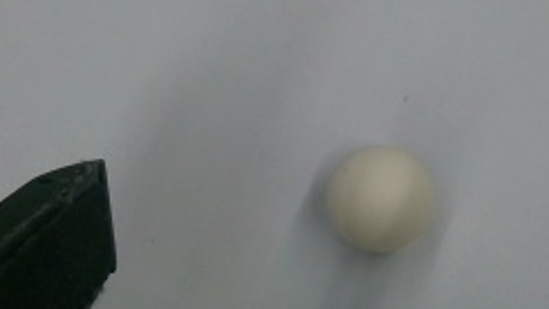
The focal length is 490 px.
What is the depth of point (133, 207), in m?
0.22
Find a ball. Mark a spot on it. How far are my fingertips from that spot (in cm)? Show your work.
Where the fingertips would meet: pixel (351, 173), depth: about 11.2 cm
Ball: pixel (379, 200), depth: about 16.5 cm
Ahead = object depth - fingertip depth = 16.5 - 11.2 = 5.3 cm
Right of the fingertips: about 1.5 cm
Down from the fingertips: about 1.2 cm
Total distance = sqrt(ahead^2 + right^2 + down^2) = sqrt(5.3^2 + 1.5^2 + 1.2^2) = 5.6 cm
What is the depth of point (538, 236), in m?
0.19
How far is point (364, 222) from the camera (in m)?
0.17
